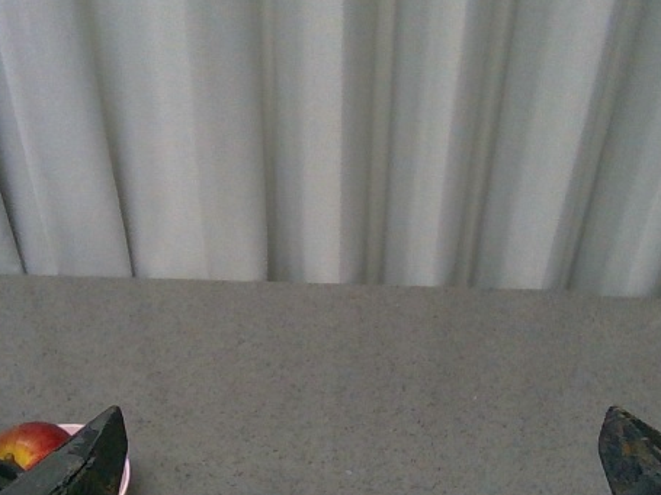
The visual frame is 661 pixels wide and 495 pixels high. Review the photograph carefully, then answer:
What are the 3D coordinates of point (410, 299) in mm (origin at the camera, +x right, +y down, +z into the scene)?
(97, 64, 708)

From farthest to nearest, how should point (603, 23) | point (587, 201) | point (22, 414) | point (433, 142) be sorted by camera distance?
point (587, 201)
point (433, 142)
point (603, 23)
point (22, 414)

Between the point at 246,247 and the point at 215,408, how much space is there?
0.25m

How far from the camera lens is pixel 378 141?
0.71 m

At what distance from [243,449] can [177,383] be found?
4.44 inches

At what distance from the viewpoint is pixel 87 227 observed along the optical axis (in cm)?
70.4

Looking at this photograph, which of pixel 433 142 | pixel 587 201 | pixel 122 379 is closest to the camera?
pixel 122 379

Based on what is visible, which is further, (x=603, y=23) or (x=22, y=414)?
(x=603, y=23)

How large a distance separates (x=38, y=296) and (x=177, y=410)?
292mm

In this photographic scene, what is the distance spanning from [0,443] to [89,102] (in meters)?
0.41

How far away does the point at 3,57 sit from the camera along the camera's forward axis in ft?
1.95

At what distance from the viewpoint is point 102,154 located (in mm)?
667

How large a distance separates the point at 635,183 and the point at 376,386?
1.337ft

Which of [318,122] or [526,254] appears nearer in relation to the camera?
[318,122]

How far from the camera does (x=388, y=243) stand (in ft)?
2.51

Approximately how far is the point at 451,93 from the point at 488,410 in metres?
0.34

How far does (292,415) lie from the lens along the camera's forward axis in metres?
0.51

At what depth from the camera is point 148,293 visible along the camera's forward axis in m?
0.70

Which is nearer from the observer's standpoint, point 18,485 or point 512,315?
point 18,485

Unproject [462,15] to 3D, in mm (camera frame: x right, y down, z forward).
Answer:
(133, -234, 607)

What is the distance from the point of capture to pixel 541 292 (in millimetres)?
732

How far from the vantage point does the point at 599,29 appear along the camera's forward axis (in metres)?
0.61

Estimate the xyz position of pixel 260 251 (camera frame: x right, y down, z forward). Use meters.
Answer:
(-0.089, 0.006, 0.739)
